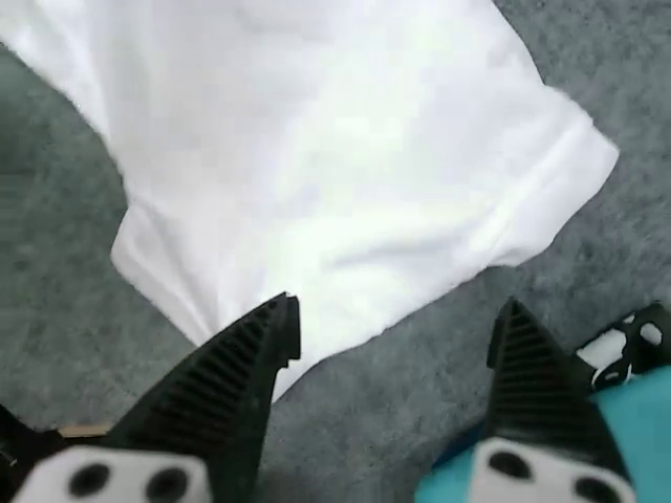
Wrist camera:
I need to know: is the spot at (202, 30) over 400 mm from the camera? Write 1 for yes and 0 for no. 0
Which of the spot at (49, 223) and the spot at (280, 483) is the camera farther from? The spot at (280, 483) lies farther out.
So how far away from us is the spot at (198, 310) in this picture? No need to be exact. Approximately 243 mm.
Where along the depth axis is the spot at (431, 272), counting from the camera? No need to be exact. Its depth is about 241 mm.
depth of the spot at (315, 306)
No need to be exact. 245 mm, roughly.
